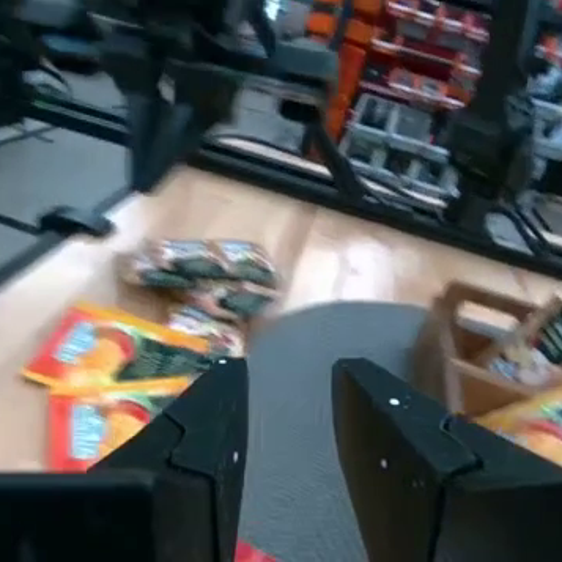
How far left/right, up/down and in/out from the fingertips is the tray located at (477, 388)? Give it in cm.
Measured from the fingertips in the gripper frame, the tray located at (477, 388) lies 12.8 centimetres right, 11.0 centimetres down and 16.7 centimetres forward.
